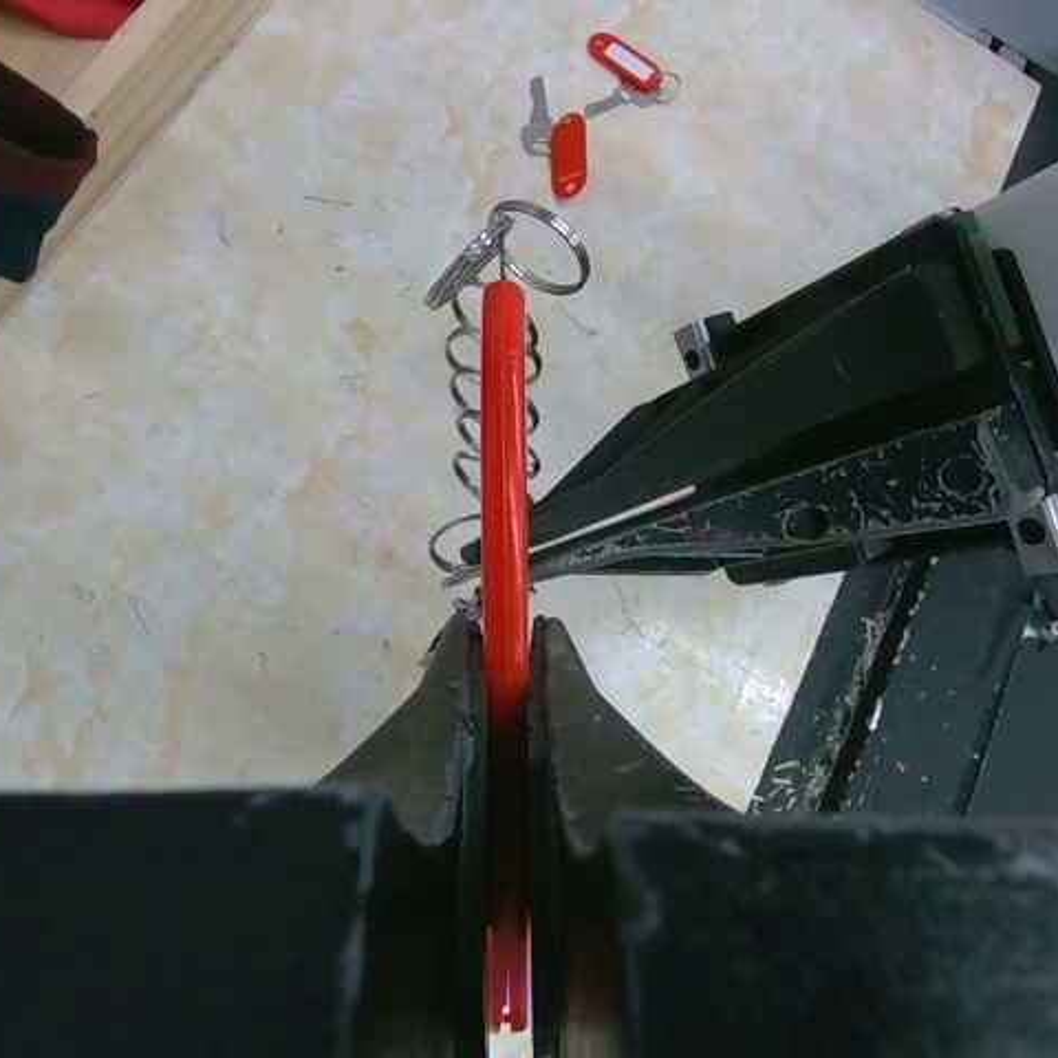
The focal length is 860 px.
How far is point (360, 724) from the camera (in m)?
0.38
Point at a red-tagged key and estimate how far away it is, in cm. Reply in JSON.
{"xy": [569, 133], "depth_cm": 46.5}
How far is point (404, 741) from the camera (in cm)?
9.2
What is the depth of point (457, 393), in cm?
42.3
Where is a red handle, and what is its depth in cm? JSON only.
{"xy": [505, 307], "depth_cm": 11.5}
